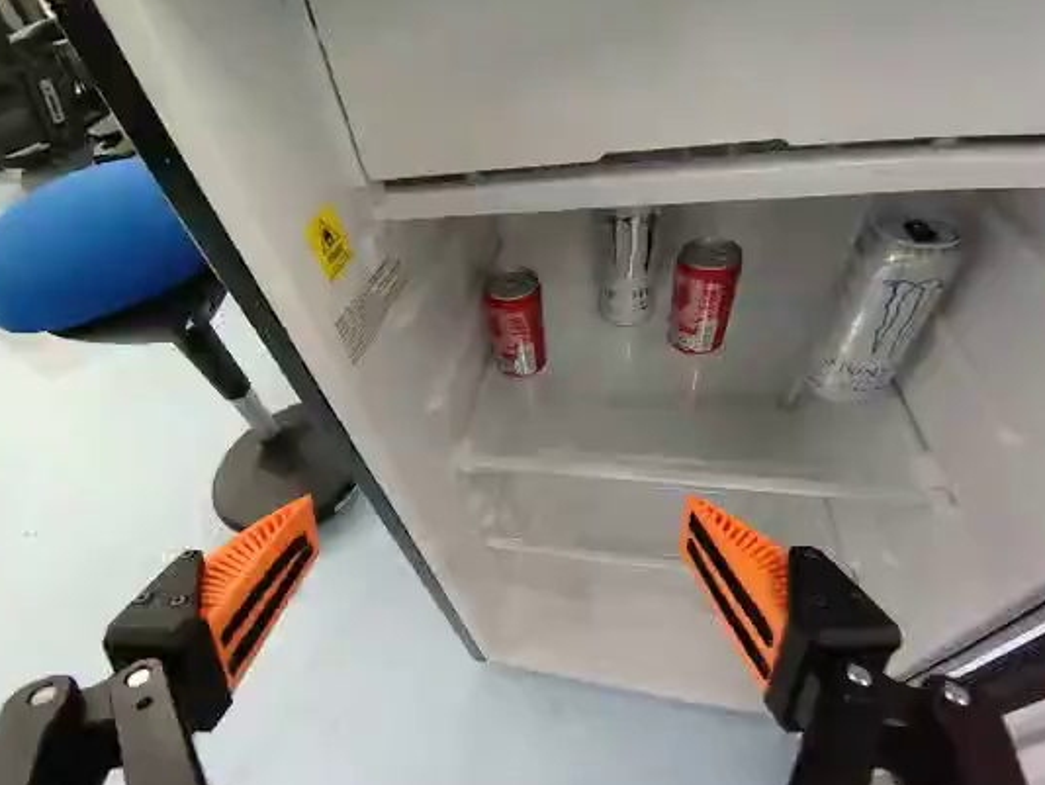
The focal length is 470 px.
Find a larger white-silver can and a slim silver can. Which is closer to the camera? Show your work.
Larger white-silver can: at (887, 308), depth ≈ 33.8 cm
Slim silver can: at (631, 271), depth ≈ 47.7 cm
Depths: 33.8 < 47.7
Closer: larger white-silver can
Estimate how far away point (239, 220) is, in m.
0.195
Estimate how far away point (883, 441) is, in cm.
40.1
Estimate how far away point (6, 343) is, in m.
1.593
